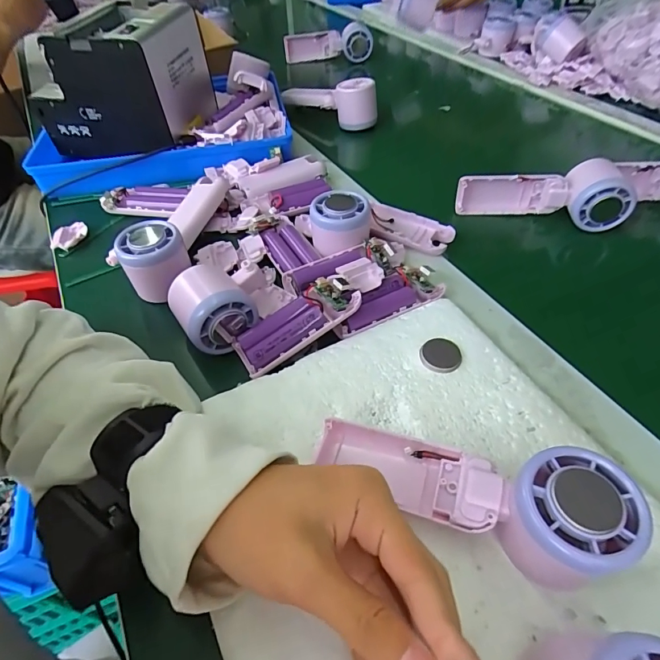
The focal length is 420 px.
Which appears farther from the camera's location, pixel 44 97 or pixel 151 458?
pixel 44 97

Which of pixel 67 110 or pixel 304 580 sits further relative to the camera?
pixel 67 110

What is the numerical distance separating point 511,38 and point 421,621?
3.013 feet

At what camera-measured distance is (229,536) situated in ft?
0.579

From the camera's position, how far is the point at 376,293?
1.166 feet

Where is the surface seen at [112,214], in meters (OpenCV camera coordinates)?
(-0.247, -0.131, 0.478)

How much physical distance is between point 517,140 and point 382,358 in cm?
71.0

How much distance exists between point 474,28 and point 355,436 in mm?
903

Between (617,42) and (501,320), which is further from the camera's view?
(617,42)

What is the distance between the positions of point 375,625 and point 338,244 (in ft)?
0.964

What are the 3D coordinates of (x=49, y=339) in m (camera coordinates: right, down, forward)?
(-0.181, 0.006, 0.271)

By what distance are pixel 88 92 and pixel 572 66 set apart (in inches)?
27.75

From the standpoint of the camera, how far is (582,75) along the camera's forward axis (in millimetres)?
659

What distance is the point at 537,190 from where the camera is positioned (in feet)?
1.433

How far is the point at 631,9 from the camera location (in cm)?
58.0

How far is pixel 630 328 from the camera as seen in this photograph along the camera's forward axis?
52.7 cm

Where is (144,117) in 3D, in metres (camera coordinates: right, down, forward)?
(-0.215, -0.246, 0.487)

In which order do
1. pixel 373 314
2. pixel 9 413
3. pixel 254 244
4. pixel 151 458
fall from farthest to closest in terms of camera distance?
pixel 254 244
pixel 373 314
pixel 9 413
pixel 151 458

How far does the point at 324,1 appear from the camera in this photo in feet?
3.617

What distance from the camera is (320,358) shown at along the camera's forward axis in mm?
324

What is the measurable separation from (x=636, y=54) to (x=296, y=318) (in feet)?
2.091

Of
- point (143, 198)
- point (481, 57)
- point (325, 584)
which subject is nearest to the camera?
point (325, 584)

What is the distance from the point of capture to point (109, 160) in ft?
1.562
